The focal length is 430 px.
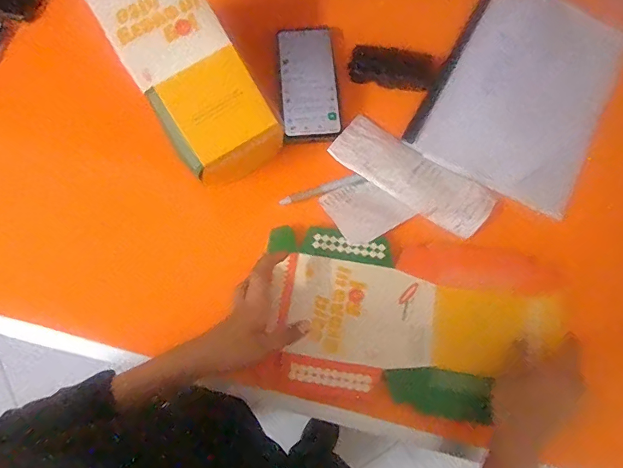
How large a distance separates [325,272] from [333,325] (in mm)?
57

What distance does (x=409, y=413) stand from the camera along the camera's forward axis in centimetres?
41.5

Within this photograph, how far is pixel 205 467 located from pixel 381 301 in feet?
0.76

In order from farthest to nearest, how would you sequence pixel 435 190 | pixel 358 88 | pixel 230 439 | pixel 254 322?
pixel 358 88 > pixel 435 190 > pixel 254 322 > pixel 230 439

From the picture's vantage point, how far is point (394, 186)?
50.7cm

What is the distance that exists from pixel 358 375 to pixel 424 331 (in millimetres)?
83

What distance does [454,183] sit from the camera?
0.50 meters

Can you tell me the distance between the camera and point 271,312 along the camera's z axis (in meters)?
0.45

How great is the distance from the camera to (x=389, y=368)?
1.443 ft

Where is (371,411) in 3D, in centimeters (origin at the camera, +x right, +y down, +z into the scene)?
(5.9, 17.3, 42.0)

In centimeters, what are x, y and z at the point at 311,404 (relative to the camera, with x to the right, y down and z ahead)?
(0.0, 16.8, 42.5)

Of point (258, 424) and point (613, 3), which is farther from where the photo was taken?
point (613, 3)

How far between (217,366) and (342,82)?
0.37 meters

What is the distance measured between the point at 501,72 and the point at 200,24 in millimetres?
370

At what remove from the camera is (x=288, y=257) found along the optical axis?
47.0cm

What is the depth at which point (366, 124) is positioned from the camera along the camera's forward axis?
21.24 inches

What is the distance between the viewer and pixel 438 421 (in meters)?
0.41

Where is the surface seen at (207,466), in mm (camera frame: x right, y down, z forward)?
(-93, 207, 386)

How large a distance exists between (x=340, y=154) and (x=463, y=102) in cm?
17.1

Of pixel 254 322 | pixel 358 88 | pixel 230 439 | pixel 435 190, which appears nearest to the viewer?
pixel 230 439

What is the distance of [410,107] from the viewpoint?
54.7cm

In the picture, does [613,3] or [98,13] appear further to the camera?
[613,3]

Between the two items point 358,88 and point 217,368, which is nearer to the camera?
point 217,368
